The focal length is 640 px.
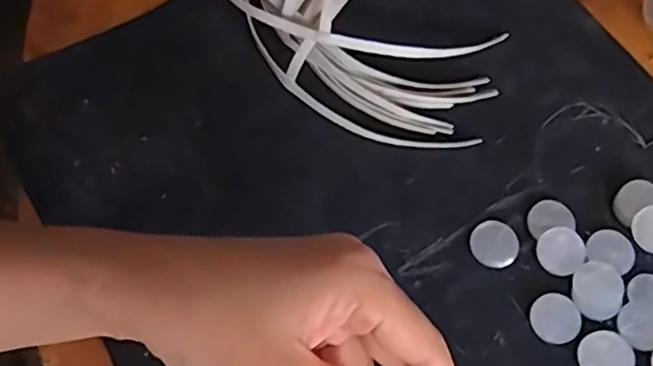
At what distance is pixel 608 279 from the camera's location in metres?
0.337

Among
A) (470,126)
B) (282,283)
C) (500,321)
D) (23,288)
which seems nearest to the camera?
(282,283)

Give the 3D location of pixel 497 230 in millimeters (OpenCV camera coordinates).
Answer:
(93, 26, 348)

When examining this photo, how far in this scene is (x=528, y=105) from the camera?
378 millimetres

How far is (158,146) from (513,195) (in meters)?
0.201

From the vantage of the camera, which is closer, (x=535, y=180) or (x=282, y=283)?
(x=282, y=283)

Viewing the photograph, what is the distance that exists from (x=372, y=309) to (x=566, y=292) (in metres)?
0.169

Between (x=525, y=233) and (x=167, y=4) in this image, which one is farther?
(x=167, y=4)

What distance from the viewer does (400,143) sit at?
36.7 centimetres

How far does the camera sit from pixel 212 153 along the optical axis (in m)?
0.362

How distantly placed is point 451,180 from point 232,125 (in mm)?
129

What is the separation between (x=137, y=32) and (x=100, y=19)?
0.025 m

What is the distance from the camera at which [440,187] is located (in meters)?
0.358

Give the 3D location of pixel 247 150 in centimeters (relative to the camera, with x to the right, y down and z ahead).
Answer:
(-4.5, -1.8, 36.3)

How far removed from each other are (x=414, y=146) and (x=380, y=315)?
0.172 m

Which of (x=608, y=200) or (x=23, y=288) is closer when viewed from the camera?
(x=23, y=288)

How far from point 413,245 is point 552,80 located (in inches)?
5.41

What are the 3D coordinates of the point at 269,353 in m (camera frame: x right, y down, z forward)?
(-0.018, 0.054, 0.202)

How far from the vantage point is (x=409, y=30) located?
381mm

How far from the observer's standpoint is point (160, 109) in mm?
368

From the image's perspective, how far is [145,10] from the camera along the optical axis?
397 mm

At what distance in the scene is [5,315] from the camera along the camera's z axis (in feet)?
0.814

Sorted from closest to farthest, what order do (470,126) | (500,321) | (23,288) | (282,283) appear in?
1. (282,283)
2. (23,288)
3. (500,321)
4. (470,126)
